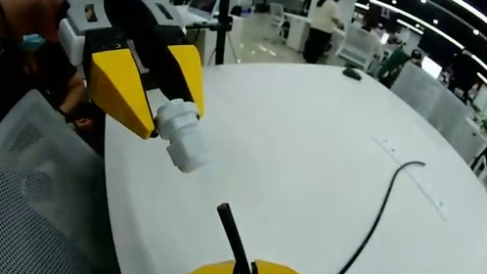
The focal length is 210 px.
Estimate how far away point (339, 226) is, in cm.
26.4
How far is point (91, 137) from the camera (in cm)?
52.0
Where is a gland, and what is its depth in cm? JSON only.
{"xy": [184, 136], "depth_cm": 8.8}
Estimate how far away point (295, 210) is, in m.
0.277
